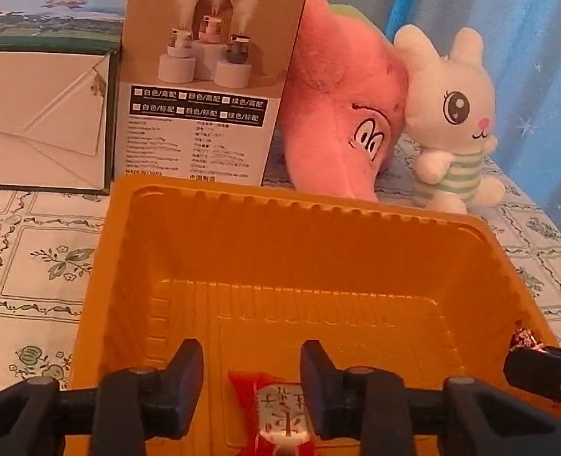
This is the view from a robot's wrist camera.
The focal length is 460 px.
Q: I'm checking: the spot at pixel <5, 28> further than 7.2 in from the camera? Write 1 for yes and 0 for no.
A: 1
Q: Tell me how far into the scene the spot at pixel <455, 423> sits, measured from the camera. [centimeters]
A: About 8.1 cm
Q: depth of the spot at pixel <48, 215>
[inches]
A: About 13.1 in
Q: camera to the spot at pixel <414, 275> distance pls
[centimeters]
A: About 34.5 cm
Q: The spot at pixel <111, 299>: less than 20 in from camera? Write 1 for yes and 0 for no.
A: 1
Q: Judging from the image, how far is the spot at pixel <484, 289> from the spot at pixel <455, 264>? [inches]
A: About 1.4 in
